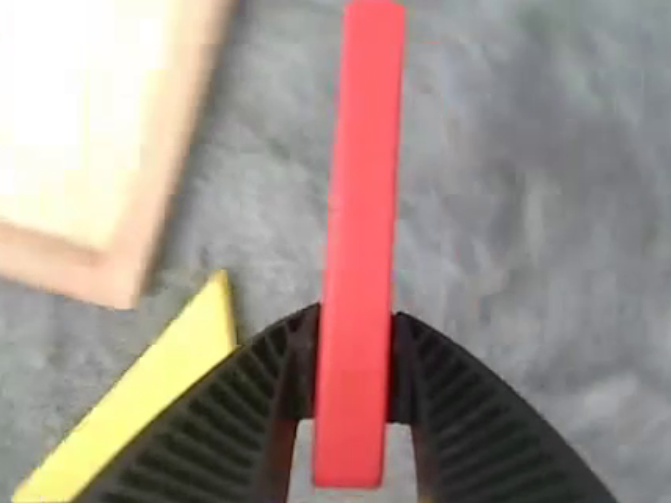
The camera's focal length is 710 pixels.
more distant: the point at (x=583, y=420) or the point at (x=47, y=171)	point at (x=583, y=420)
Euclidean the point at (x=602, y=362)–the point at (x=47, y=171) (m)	0.160
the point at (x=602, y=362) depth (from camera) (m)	0.205
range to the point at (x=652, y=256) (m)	0.192
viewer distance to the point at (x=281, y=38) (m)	0.172
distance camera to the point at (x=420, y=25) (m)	0.170
